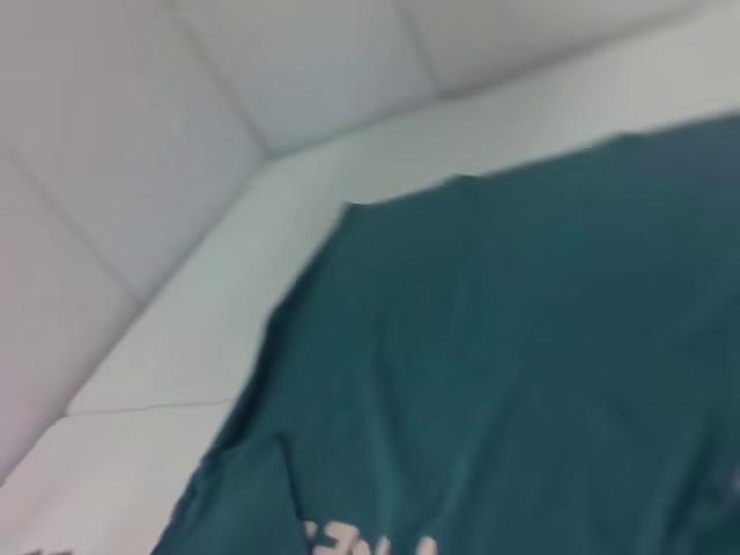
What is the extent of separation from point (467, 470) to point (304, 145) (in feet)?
2.923

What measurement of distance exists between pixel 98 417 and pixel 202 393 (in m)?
0.192

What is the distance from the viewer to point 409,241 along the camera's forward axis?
78.2 centimetres

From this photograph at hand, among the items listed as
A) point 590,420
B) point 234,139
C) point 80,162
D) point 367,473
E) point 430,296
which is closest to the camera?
point 590,420

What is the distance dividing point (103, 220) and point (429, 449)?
749mm

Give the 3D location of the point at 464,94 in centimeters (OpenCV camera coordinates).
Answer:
(13.1, -27.7, 105.0)

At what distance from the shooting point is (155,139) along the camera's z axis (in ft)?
3.823

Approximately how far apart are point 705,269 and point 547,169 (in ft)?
0.859

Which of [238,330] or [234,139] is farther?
[234,139]

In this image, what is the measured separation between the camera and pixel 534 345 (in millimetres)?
542

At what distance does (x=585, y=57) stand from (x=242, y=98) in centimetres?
61.5

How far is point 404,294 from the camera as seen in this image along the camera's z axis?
70.3cm

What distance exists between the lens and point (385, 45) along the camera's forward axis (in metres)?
1.068

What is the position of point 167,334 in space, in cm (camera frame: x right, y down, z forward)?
(-28.7, 7.6, 96.4)

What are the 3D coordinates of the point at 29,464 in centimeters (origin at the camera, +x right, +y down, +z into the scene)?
(-44.0, 23.4, 89.7)

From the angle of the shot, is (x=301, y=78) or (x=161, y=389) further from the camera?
(x=301, y=78)

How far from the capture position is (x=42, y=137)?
40.03 inches

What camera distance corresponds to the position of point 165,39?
3.949 ft

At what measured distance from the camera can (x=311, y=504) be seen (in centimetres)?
55.1

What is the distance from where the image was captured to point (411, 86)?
1.097m

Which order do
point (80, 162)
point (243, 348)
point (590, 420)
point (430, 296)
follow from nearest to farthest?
point (590, 420), point (430, 296), point (243, 348), point (80, 162)

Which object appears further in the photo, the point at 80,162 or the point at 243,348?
the point at 80,162

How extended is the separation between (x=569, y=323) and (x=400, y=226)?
323 millimetres
